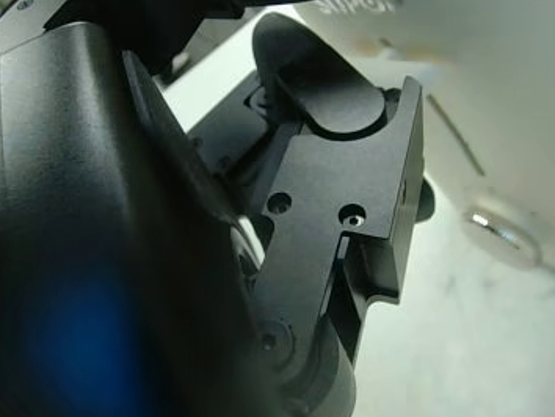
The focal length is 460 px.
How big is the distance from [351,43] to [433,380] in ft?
0.517

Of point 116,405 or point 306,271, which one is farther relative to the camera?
point 306,271

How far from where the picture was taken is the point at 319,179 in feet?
0.216

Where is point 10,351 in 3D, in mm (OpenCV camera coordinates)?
(-22, 12, 40)

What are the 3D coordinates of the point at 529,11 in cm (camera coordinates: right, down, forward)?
(5.2, -4.0, 9.2)

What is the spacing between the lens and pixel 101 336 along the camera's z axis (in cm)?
4.0

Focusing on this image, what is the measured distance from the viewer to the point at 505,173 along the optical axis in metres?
0.148

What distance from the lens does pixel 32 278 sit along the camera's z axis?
42 millimetres

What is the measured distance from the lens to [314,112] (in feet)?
0.236

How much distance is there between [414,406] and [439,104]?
0.144m

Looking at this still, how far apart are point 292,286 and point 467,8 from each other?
7.6 cm

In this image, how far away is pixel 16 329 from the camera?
0.133 feet

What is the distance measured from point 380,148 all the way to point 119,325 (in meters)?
0.043

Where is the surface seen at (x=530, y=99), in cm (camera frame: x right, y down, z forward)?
(6.2, -2.7, 11.2)

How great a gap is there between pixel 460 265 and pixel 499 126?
0.127 meters

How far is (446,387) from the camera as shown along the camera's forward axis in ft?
0.702

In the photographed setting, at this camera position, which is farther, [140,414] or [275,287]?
[275,287]

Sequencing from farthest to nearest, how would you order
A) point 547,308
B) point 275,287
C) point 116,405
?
point 547,308 > point 275,287 > point 116,405

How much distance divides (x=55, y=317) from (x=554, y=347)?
0.205 m

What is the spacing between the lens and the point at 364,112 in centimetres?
7.1

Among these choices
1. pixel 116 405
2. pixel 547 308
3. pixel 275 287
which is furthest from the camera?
pixel 547 308

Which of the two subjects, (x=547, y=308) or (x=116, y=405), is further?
(x=547, y=308)

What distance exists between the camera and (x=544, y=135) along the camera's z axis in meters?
0.121
